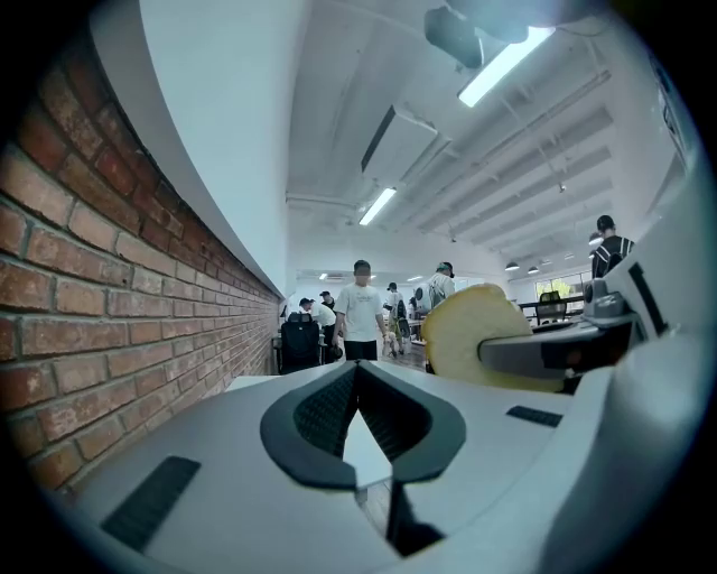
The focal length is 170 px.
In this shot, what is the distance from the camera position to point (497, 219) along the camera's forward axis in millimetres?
3829

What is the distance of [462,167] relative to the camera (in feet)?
7.624

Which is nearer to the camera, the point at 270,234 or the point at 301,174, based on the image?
the point at 270,234

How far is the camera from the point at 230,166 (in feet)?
1.275

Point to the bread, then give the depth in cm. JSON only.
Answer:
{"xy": [464, 331], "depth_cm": 14.2}

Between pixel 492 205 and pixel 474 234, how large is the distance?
125.3cm

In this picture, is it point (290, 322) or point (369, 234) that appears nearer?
point (290, 322)

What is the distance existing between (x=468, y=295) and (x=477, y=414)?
0.127 meters

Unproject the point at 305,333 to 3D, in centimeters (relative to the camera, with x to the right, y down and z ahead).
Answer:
(-70.9, 70.0, 220.5)

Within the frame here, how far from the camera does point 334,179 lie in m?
2.428

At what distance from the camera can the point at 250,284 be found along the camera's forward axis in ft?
3.912

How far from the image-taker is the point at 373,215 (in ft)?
9.941

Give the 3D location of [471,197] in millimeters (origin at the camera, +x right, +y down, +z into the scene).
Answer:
(2678, -1992, 3269)

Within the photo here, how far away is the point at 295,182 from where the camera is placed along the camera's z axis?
236.1 centimetres

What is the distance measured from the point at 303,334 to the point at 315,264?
1958 mm

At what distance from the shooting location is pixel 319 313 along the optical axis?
2919mm

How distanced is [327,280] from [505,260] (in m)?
6.460

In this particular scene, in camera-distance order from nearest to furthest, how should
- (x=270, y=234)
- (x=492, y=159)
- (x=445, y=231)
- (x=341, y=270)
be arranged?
(x=270, y=234) < (x=492, y=159) < (x=341, y=270) < (x=445, y=231)
